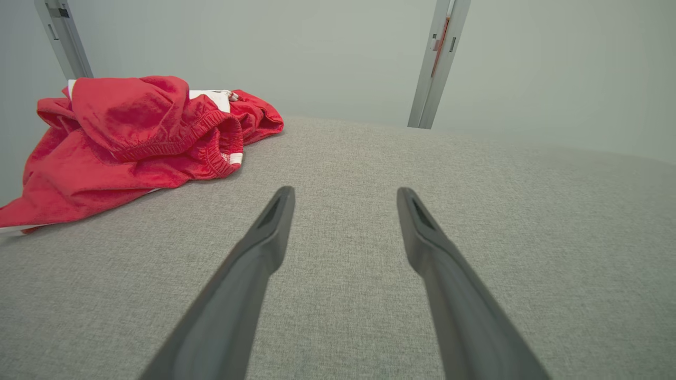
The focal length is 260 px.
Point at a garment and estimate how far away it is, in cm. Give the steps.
Position in the image: (144, 135)
Edge pixels: (112, 78), (146, 193)
Size in the image = sqrt((146 - 112)^2 + (193 - 78)^2) = 120 px
Physical size ≈ 12.1 cm
Depth = focal length * physical size / size in the image = 260 * 12.1 / 120 = 26.2 cm
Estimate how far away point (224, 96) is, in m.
0.34
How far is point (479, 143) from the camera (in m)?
0.43
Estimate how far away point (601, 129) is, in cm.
74.7
